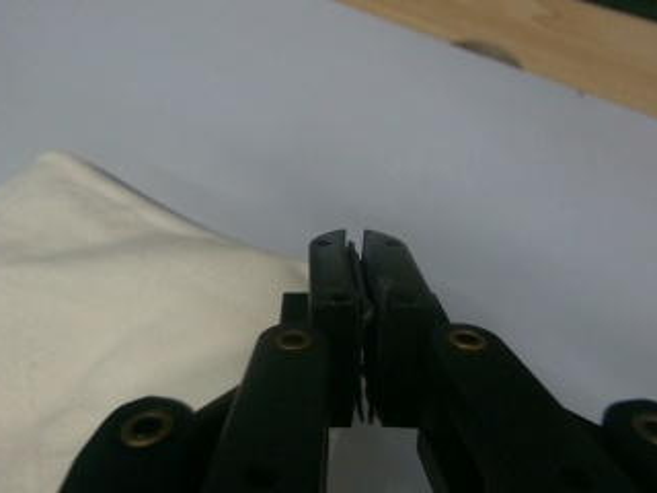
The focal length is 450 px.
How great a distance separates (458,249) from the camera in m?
0.156

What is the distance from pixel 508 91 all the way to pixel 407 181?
0.223ft

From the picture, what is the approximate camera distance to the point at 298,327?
77 mm

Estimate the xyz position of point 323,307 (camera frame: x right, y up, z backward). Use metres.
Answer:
(-0.001, -0.011, -0.079)

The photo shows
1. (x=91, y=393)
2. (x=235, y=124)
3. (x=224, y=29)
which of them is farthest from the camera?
(x=224, y=29)

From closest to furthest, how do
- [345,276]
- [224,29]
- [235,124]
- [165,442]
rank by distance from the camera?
[165,442]
[345,276]
[235,124]
[224,29]

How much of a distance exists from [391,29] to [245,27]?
0.227ft

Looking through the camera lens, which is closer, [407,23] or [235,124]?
[235,124]

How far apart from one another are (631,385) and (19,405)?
0.596 ft

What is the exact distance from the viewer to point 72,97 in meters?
0.189

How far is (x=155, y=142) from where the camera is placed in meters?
0.176

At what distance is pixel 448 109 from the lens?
18.8 centimetres

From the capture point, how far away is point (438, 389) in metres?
0.069

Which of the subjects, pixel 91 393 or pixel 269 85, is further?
pixel 269 85

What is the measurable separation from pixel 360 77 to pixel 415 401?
15.5 cm

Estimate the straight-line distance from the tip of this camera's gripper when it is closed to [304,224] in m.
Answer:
0.051

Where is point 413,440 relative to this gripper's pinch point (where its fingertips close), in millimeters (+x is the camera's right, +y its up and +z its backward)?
(20, -49, -15)

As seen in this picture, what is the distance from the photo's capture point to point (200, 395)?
5.16 inches

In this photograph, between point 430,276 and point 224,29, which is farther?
point 224,29

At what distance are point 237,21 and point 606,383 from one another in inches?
8.25

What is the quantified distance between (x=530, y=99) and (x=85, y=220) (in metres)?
0.186

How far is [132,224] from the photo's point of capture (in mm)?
158

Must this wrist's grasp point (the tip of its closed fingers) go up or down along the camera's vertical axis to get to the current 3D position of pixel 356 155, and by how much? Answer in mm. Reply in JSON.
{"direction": "up", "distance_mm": 42}

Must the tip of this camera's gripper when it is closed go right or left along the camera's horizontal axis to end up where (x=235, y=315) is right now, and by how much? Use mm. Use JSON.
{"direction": "left", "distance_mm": 34}

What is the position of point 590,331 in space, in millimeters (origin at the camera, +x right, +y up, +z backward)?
(82, -27, -143)

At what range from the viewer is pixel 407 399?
0.266ft

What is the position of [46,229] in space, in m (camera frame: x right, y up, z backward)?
(-0.102, 0.006, -0.157)
